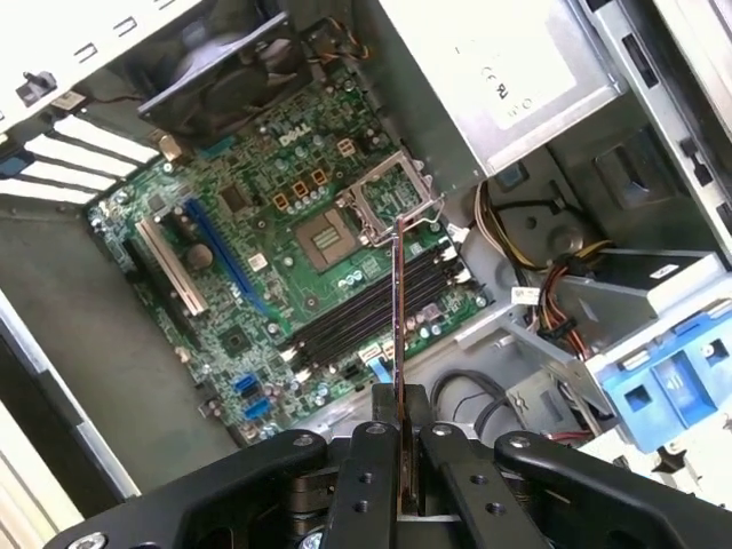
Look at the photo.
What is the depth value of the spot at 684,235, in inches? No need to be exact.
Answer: approx. 10 inches
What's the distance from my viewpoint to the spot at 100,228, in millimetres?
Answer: approx. 365 millimetres
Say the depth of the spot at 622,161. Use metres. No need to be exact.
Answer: approx. 0.22 metres
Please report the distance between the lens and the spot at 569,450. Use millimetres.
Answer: approx. 110 millimetres
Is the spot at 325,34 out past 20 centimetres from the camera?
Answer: yes
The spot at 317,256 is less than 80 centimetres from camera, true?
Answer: yes
